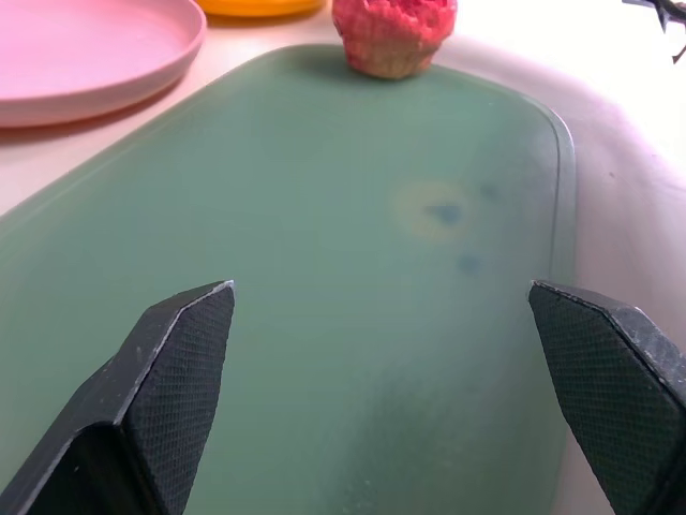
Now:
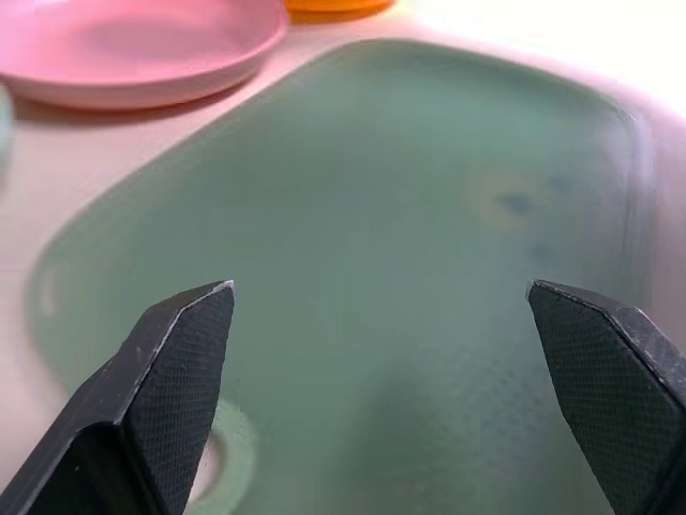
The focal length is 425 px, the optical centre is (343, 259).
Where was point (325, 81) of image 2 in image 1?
[252, 88]
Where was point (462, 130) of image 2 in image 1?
[390, 137]
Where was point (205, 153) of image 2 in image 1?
[124, 170]
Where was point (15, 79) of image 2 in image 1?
out of view
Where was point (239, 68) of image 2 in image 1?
[159, 76]
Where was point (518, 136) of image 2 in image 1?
[444, 142]
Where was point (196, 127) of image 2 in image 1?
[114, 140]
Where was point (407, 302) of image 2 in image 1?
[338, 318]
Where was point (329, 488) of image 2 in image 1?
out of view
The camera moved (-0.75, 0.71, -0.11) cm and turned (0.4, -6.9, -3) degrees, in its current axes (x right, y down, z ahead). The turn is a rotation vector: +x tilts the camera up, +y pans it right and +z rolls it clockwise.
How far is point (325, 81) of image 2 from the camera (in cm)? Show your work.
In image 1: (252, 88)
Lens distortion: small
Without the rotation = (252, 88) rotated by (-0.4, 6.9, 3) degrees = (313, 91)
Shift in x = 313 − 325 = -12 px
Pixels from centre = 313 − 343 = -30 px
Depth = (focal length × move right − pixels from centre × move ahead) ÷ shift = (425 × (-0.75) − (-30) × (-0.11)) ÷ (-12) = (-318.75 − 3.3) ÷ (-12) = -322.05 ÷ (-12) = 26.8 cm
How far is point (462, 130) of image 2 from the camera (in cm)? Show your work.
In image 1: (390, 137)
Lens distortion: small
Without the rotation = (390, 137) rotated by (-0.4, 6.9, 3) degrees = (449, 142)
Shift in x = 449 − 462 = -13 px
Pixels from centre = 449 − 343 = 106 px
Depth = (focal length × move right − pixels from centre × move ahead) ÷ shift = (425 × (-0.75) − 106 × (-0.11)) ÷ (-13) = (-318.75 − (-11.66)) ÷ (-13) = -307.09 ÷ (-13) = 23.6 cm
